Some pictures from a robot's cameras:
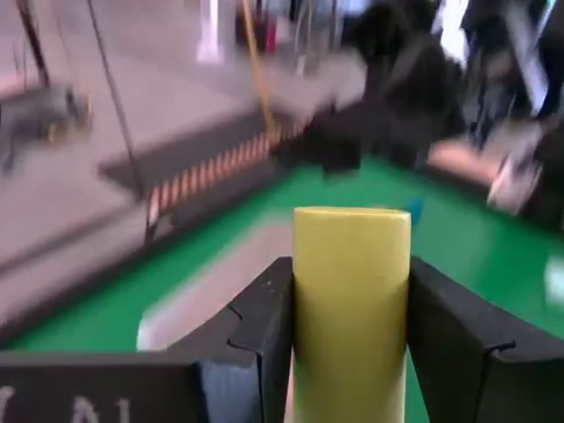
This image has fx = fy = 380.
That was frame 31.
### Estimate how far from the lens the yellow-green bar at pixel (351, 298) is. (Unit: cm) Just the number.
8.6

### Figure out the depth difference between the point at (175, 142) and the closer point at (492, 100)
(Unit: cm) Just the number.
235.2

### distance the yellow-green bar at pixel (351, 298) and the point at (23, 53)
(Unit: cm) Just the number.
386.5

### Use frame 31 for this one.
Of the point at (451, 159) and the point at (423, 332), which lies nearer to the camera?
point at (423, 332)

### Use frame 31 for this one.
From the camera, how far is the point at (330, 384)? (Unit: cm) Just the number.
8.8

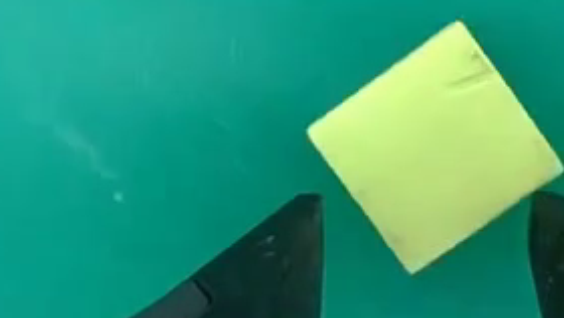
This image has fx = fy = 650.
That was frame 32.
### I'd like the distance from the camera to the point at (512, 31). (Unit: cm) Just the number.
10.8

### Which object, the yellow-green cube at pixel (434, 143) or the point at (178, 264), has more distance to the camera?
point at (178, 264)

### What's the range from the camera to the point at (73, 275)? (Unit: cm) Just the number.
13.2

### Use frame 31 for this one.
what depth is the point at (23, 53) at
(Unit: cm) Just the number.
312.5

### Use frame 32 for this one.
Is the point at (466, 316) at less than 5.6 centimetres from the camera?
No

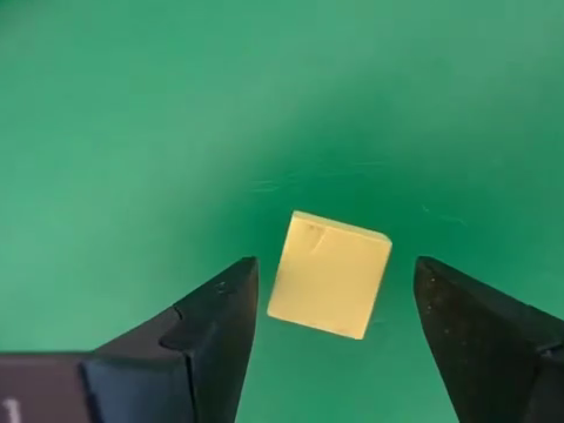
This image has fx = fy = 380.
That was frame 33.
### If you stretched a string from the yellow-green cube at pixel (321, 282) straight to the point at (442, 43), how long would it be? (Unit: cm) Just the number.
7.6

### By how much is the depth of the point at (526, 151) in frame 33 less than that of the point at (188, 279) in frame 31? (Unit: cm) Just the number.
33.4

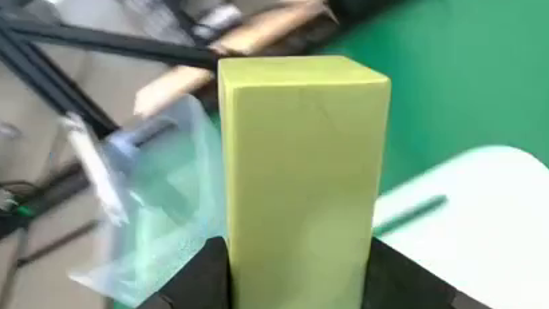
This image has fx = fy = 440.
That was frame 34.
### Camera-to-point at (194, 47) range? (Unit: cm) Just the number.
53.0

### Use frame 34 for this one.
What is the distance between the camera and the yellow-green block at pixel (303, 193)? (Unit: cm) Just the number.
8.8

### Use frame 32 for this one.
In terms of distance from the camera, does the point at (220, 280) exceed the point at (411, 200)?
No

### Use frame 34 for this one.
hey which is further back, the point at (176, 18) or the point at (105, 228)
point at (176, 18)

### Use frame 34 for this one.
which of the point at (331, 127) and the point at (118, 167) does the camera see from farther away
point at (118, 167)

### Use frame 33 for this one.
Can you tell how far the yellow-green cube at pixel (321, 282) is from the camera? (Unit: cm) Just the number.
11.0

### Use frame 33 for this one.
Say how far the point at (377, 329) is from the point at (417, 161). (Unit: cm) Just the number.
5.4

